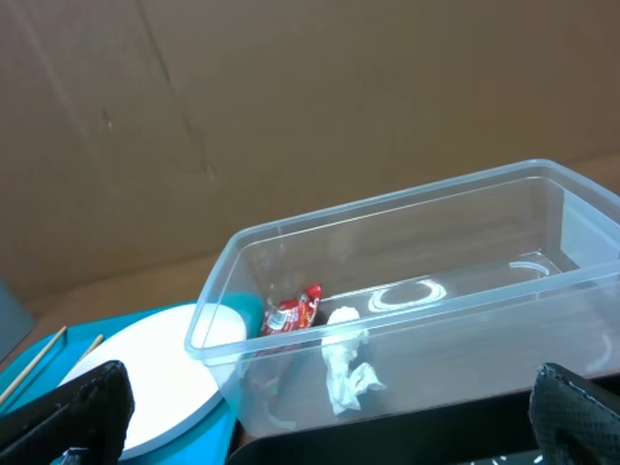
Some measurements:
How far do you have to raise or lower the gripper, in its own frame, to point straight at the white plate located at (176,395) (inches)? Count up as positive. -8.6
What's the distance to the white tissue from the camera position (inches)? 11.2
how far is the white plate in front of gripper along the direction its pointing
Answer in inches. 8.1
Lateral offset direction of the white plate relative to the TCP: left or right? left
